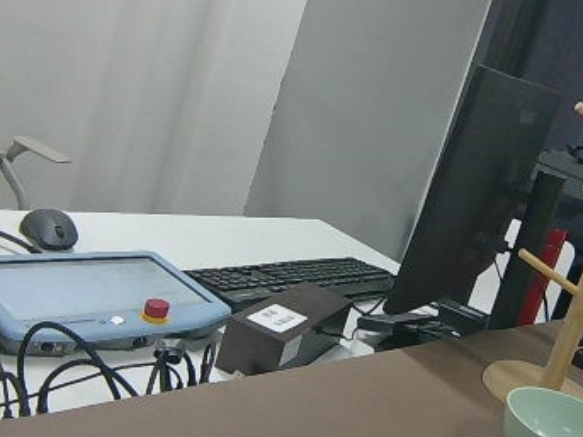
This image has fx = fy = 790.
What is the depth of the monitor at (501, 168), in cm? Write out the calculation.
Real span ~ 33.1 cm
Endpoints: (453, 297), (534, 84)
Span in pixels = sqrt((534 - 453)**2 + (297 - 84)**2) = 228 px
Distance from the camera = focal length * real span / span in pixels = 790 * 33.1 / 228 = 114.7 cm
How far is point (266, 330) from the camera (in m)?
0.96
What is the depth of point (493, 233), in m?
1.24
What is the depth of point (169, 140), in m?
2.64
